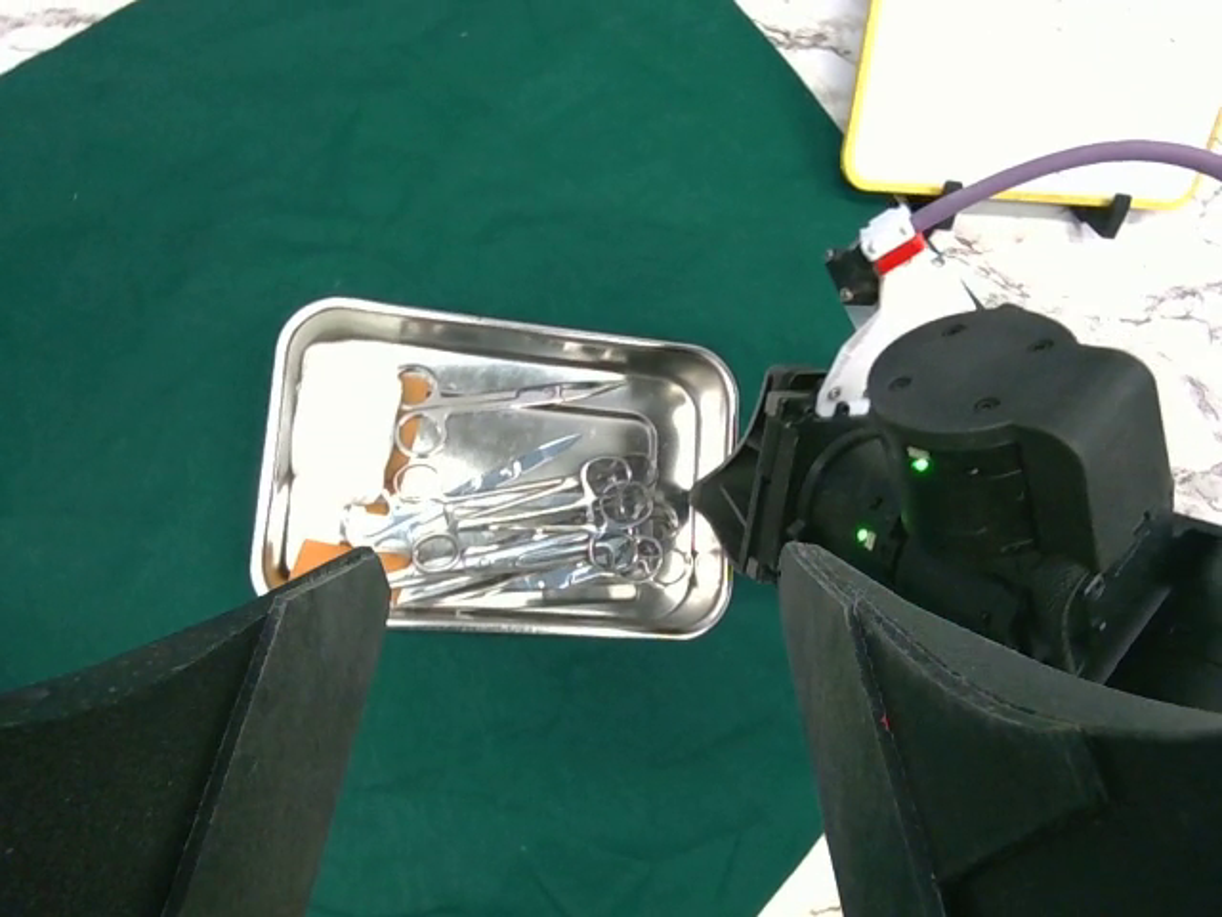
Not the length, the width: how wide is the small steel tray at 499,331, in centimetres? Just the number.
22.9
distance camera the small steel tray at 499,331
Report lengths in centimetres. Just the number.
42.4
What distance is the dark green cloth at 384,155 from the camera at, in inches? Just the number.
16.8
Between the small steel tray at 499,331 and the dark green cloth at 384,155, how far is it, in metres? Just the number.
0.122
